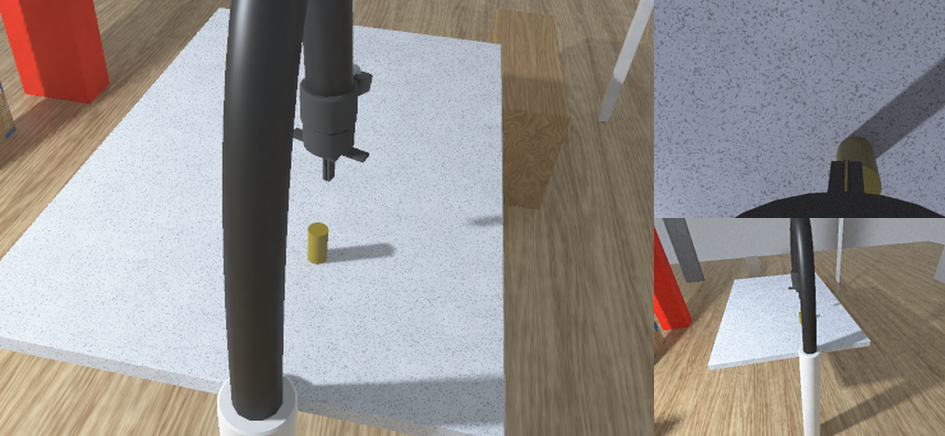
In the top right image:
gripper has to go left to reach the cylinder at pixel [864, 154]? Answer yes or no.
no
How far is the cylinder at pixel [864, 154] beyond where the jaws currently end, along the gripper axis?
0.078 meters
